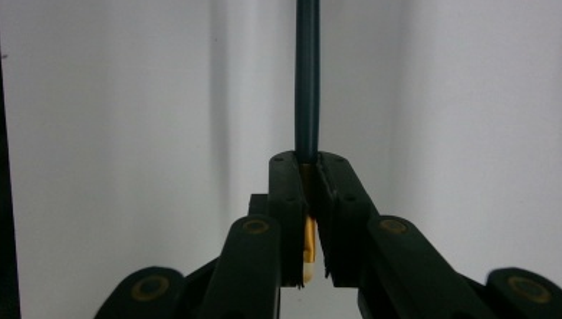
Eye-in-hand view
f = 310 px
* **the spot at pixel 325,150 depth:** 16 cm
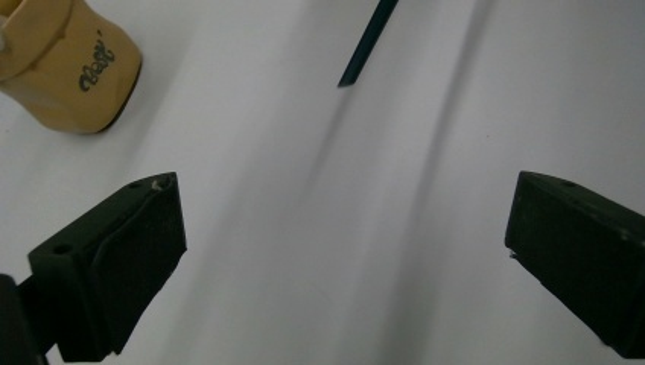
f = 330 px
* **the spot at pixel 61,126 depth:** 22 cm
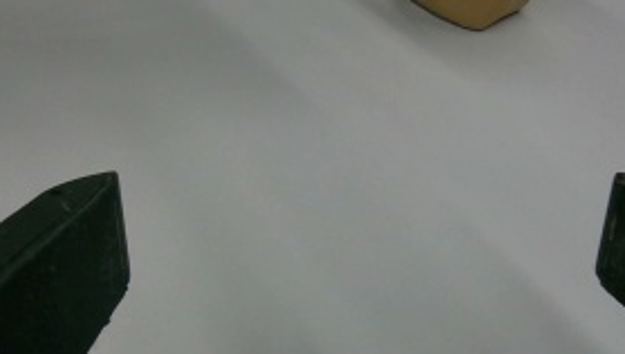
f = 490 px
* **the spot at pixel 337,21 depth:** 29 cm
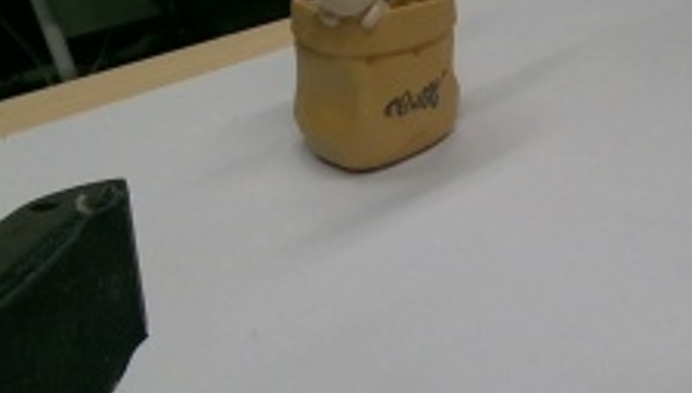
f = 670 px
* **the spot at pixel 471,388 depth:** 22 cm
